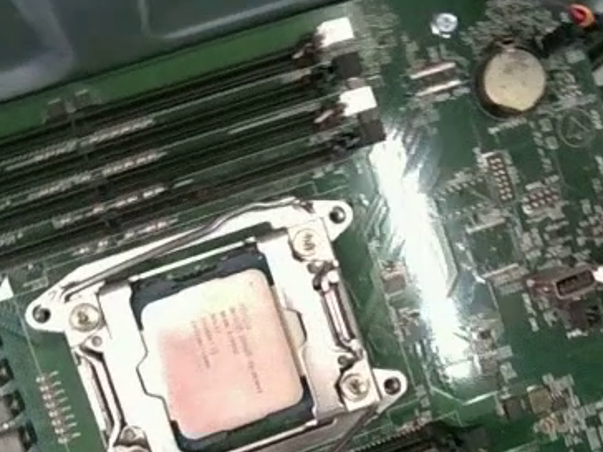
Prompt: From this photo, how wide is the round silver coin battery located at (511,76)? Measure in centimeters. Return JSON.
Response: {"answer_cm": 2.3}

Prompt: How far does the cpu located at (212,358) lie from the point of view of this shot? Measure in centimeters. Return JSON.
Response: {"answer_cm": 19.5}

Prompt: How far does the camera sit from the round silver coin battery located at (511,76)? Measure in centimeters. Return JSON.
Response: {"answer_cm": 20.5}

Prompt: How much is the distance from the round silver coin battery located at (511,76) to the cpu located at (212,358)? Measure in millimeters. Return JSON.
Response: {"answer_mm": 128}

